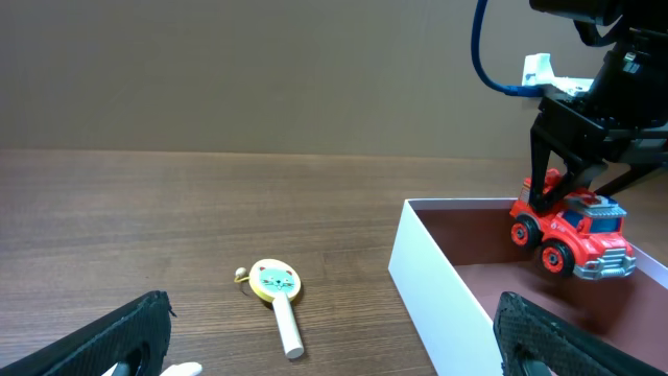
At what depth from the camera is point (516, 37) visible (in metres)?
0.583

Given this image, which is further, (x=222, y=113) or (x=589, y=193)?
(x=222, y=113)

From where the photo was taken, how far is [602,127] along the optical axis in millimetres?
236

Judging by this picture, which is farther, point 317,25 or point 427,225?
point 317,25

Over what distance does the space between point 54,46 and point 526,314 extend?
2.051 ft

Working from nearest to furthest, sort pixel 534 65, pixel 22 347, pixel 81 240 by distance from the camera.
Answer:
pixel 22 347, pixel 534 65, pixel 81 240

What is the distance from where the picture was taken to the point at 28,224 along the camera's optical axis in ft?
1.211

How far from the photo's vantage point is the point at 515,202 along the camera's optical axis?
1.151ft

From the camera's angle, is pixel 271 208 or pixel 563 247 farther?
pixel 271 208

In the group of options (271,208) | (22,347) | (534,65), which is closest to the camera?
(22,347)

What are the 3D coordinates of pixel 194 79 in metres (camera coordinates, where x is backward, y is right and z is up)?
(-0.522, -0.219, 0.168)

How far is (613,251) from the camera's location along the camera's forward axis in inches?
10.72

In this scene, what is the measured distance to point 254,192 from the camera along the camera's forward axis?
0.481m

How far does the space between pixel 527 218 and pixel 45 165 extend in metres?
0.626

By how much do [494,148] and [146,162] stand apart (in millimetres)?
645

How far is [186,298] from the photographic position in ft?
1.007

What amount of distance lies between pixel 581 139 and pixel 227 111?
48.2 centimetres

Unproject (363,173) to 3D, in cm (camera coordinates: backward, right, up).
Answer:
(-57.6, 4.7, 2.5)

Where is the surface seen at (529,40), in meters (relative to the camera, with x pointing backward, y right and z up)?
(-0.590, 0.340, 0.261)

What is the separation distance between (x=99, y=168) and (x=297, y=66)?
333 millimetres

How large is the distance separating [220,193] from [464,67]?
464 millimetres

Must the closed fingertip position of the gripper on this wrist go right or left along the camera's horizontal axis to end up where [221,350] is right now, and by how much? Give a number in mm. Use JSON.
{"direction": "left", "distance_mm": 89}

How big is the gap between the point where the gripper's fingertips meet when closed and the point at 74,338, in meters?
0.058

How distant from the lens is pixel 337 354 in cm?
27.4

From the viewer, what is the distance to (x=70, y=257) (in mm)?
333

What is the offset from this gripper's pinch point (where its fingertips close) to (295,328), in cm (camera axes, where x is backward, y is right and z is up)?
(-18.2, -3.2, -8.1)

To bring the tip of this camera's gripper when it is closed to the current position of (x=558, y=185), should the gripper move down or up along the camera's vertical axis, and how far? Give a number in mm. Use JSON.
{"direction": "up", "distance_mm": 37}
